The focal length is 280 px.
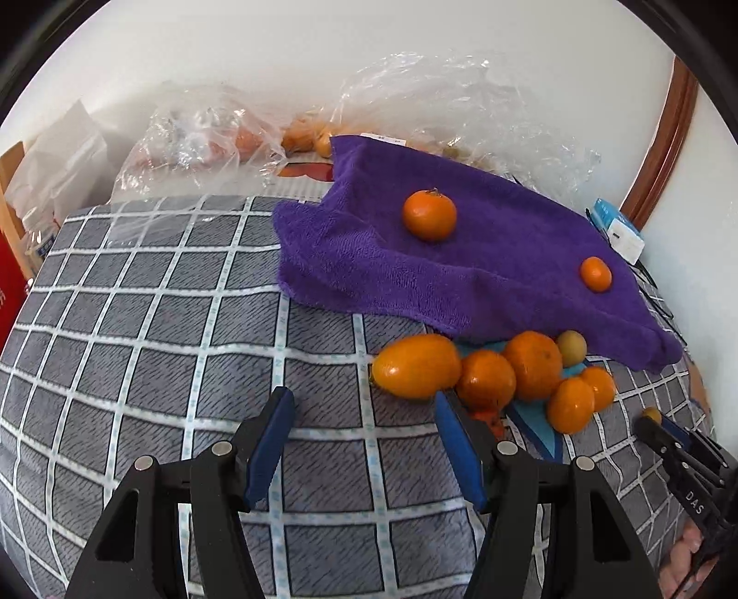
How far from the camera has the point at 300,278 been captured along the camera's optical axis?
150 millimetres

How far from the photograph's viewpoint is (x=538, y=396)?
0.131 m

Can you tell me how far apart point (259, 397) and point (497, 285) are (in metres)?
0.134

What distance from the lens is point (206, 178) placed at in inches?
7.77

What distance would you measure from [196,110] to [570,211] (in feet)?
1.539

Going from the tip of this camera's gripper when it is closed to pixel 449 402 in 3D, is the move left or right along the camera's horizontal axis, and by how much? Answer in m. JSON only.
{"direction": "right", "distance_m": 0.032}

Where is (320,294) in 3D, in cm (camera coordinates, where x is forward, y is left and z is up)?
(15.2, 2.4, 1.4)

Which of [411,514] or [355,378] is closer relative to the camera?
[411,514]

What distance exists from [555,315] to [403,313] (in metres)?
0.102

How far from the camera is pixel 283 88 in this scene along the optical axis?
29.5 cm

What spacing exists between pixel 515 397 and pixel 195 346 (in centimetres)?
17.4

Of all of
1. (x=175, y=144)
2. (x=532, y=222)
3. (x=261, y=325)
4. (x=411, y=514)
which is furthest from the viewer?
(x=532, y=222)

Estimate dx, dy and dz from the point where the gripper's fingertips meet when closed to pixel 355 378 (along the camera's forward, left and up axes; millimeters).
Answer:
(5, 4, 6)

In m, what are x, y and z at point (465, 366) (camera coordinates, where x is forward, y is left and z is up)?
(0.128, -0.048, -0.022)

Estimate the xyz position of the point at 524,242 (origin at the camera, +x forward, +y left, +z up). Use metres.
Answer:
(0.251, -0.164, 0.080)

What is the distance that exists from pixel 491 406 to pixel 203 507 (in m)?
0.122

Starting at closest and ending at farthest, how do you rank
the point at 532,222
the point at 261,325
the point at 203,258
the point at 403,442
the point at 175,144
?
1. the point at 403,442
2. the point at 261,325
3. the point at 203,258
4. the point at 175,144
5. the point at 532,222

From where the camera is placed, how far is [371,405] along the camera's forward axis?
0.128 metres

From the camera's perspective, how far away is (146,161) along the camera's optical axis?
0.174 m

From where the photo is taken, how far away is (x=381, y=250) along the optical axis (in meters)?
0.135

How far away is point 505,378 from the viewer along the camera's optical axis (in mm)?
123

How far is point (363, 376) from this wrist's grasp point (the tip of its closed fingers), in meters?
0.010

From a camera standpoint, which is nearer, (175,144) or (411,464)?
(411,464)

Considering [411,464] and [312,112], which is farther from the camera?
[312,112]

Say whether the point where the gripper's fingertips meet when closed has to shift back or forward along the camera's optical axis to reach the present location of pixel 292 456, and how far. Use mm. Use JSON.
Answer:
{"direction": "back", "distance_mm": 26}

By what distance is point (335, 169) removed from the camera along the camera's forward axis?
24.6 cm

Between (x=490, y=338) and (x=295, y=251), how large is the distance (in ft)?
0.390
